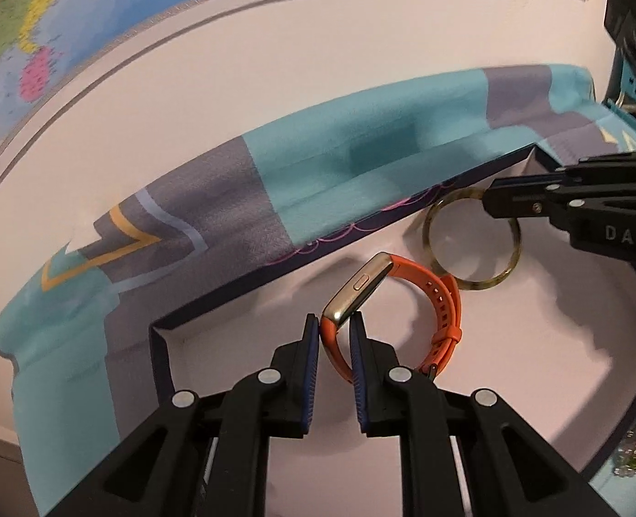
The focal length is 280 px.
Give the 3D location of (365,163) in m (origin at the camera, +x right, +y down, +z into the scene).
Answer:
(0.040, -0.081, 0.231)

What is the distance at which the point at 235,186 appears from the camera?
20.5cm

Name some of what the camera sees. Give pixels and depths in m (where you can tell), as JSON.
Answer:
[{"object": "bangle", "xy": [435, 254]}, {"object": "dark-rimmed tray", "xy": [513, 358], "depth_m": 0.119}]

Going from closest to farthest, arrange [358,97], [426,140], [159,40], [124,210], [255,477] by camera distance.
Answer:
[255,477], [159,40], [124,210], [358,97], [426,140]

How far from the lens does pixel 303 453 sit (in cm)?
11.6

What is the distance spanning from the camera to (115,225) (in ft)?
0.593

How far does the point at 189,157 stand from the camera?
0.191 m

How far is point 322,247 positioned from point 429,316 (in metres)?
0.069

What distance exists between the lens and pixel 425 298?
14.7 cm

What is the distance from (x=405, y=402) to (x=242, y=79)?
0.677 feet

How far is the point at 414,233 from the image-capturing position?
0.538 feet

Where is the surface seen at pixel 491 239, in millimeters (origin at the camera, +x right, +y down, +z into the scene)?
(112, -12, 158)

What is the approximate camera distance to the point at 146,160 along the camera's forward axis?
0.577 feet

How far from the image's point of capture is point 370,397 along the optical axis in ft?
0.229

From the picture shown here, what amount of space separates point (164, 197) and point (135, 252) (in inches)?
2.44

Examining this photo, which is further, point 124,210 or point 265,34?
point 124,210

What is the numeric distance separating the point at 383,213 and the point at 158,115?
0.166 meters

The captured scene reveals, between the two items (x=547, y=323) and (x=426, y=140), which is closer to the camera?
(x=547, y=323)
